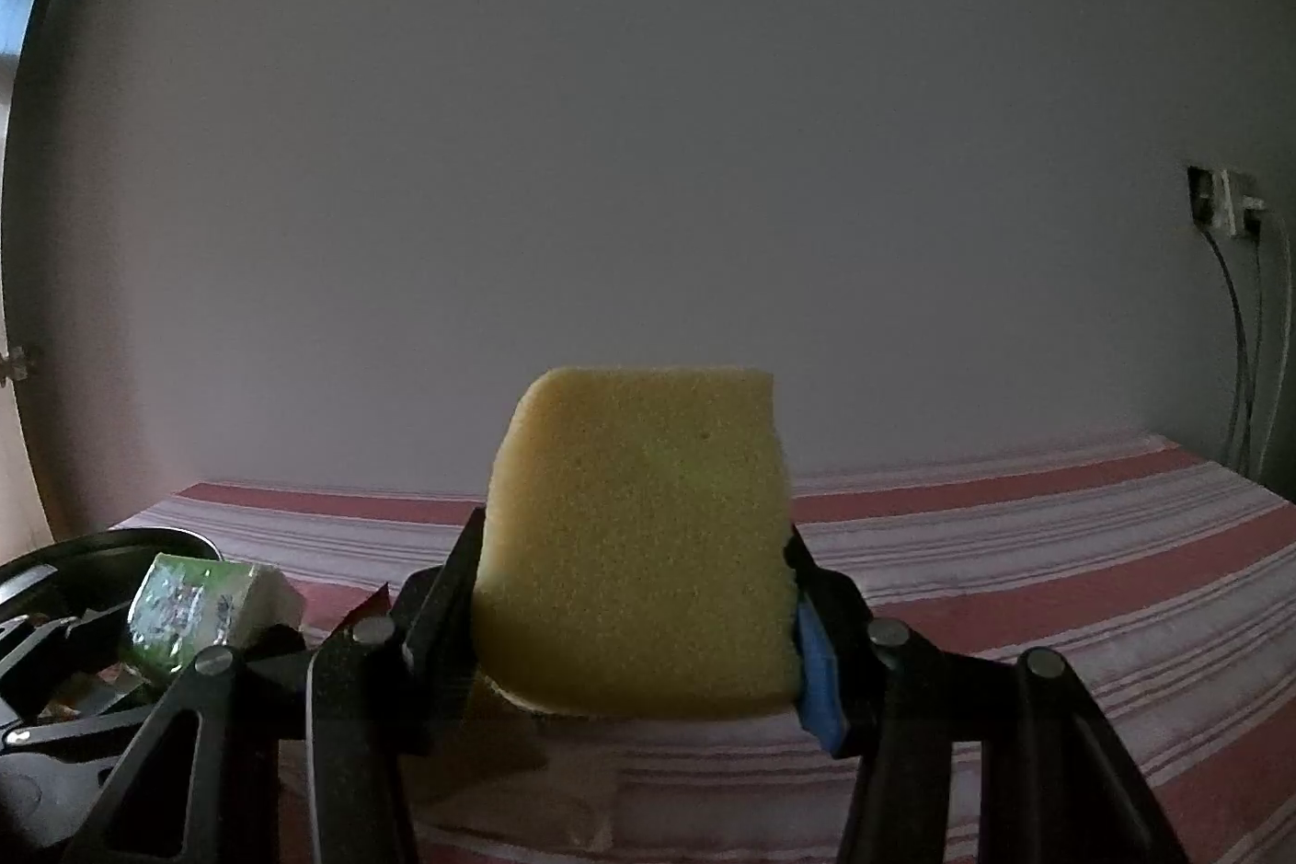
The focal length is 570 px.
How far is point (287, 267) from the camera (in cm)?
51.3
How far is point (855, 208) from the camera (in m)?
0.42
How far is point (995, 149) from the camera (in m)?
0.39
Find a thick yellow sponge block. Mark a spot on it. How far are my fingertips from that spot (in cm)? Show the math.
Where the fingertips would meet: at (629, 528), depth ≈ 12.9 cm
Thick yellow sponge block: at (632, 573), depth ≈ 9.2 cm
Ahead = object depth − fingertip depth = 9.2 − 12.9 = -3.7 cm
Right of the fingertips ≈ 0.0 cm
Down from the fingertips ≈ -0.2 cm
Total distance = √(ahead² + right² + down²) = √((-3.7)² + 0.0² + (-0.2)²) = 3.7 cm
